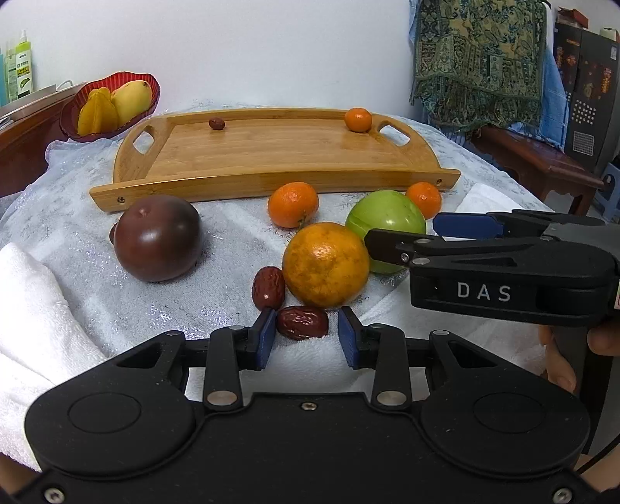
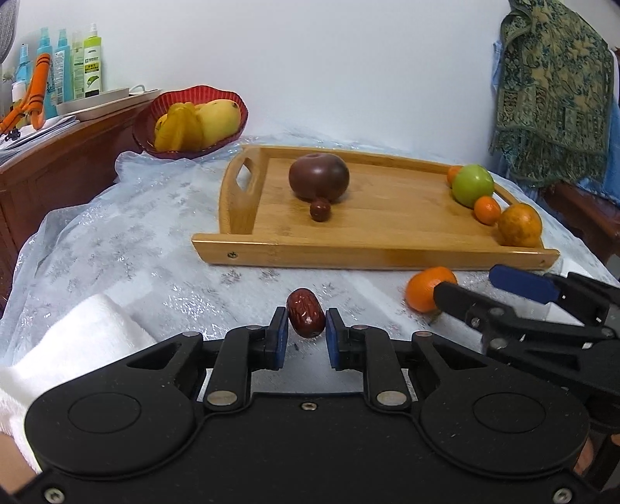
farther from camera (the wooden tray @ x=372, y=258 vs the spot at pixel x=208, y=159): spot at pixel x=208, y=159
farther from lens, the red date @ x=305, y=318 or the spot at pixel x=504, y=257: spot at pixel x=504, y=257
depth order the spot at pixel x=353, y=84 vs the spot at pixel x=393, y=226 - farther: spot at pixel x=353, y=84
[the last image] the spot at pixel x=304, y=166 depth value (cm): 29
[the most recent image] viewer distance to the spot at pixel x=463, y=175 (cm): 33
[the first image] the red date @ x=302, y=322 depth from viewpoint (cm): 16
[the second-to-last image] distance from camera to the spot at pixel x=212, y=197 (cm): 25
